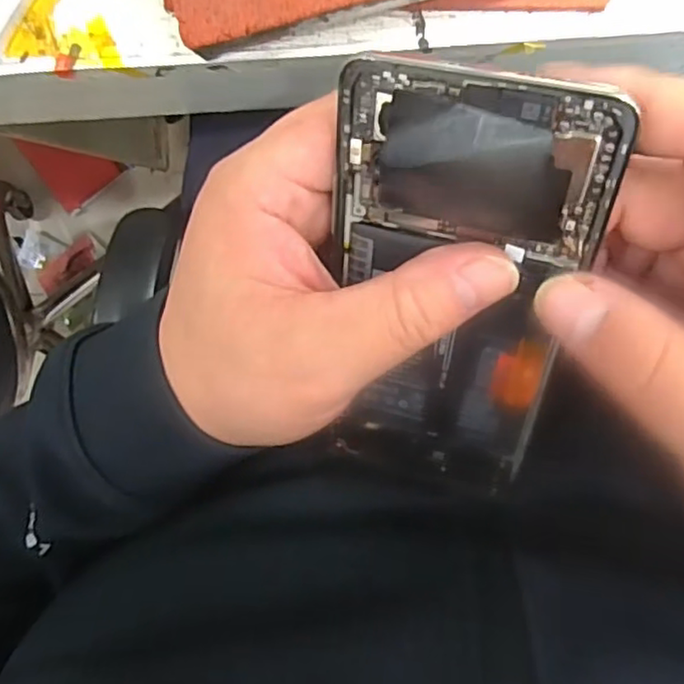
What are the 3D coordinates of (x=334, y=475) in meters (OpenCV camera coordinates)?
(-0.002, 0.052, 0.270)

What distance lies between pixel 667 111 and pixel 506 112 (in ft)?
0.125

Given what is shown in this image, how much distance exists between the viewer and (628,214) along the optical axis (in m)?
0.173

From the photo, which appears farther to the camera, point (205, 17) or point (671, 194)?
point (205, 17)

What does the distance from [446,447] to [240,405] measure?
84 mm

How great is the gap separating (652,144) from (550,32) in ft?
0.487

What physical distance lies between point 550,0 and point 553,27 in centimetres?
1.2

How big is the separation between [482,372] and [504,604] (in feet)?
0.221

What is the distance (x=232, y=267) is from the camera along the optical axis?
0.611 feet

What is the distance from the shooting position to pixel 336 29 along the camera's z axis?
0.278 metres

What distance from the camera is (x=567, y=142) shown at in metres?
0.151

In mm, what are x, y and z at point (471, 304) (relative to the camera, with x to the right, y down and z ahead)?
(36, -12, 176)

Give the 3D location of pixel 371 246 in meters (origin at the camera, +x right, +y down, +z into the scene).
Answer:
(0.009, -0.030, 0.191)

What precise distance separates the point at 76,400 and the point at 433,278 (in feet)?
0.461

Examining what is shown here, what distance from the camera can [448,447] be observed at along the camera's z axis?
242 mm

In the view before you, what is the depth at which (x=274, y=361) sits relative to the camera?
18.4cm

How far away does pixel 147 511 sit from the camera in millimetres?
249

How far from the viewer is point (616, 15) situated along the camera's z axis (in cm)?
26.1

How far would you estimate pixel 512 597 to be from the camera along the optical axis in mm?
180
